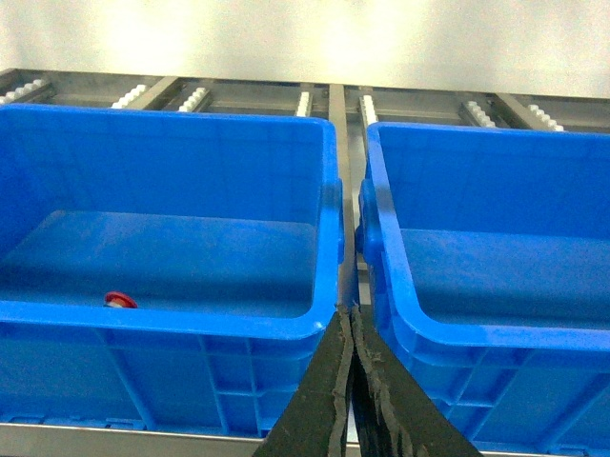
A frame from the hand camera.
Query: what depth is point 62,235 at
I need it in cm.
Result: 52.7 centimetres.
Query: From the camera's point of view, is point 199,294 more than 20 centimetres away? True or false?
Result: True.
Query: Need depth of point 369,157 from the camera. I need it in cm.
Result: 39.8 centimetres.
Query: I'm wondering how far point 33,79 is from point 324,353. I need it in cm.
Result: 128.8 centimetres.
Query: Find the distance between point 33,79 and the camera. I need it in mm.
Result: 1027 millimetres.
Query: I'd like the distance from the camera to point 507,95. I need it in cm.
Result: 99.5 centimetres.
